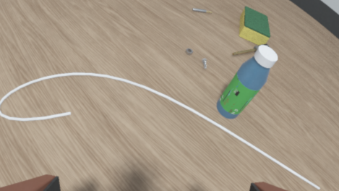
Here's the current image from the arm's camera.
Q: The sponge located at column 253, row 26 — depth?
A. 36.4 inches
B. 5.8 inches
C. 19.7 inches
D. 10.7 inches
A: C
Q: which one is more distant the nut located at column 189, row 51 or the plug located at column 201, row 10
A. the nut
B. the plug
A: B
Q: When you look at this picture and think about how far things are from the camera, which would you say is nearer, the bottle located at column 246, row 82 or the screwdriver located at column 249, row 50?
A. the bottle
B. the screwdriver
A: A
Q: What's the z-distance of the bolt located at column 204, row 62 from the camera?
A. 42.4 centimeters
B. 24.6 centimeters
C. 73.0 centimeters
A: A
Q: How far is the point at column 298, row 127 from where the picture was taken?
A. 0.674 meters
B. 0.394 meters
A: B
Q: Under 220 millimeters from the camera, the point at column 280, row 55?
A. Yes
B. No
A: B
